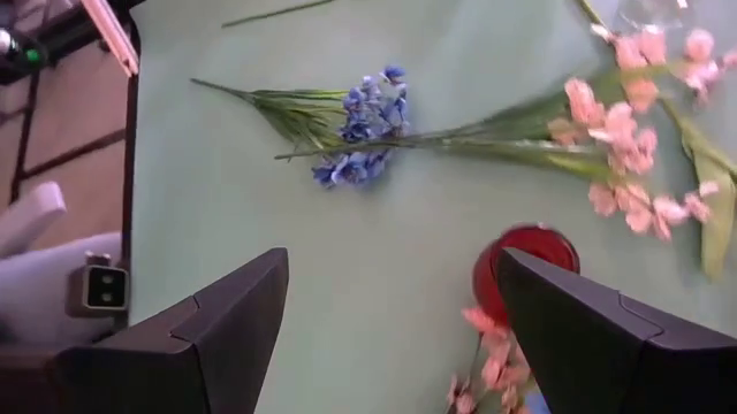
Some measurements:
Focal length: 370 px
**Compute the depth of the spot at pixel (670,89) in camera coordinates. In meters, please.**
Estimated at 0.298 m.

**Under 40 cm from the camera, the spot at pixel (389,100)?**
Yes.

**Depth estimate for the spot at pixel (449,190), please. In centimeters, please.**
Close to 32.8 cm.

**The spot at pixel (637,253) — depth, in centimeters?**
Depth: 26.9 cm.

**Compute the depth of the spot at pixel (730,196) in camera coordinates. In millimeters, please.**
The depth is 259 mm.

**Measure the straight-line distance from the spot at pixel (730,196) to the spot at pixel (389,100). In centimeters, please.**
Around 26.6 cm.

